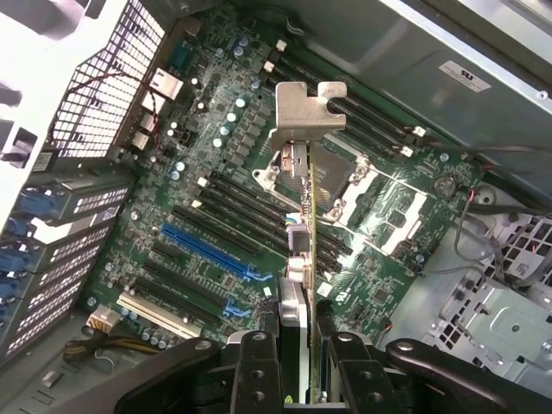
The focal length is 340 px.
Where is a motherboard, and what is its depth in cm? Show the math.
Position in the image: (196, 252)
Edges: (127, 138), (406, 291)
Span in pixels = √((406 − 127)² + (291 − 138)²) = 318 px
Physical span ≈ 30.4 cm
Distance from the camera = focal length × physical span / span in pixels = 340 × 30.4 / 318 = 32.5 cm
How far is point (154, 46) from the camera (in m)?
0.261
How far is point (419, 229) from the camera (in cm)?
33.2
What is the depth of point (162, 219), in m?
0.326
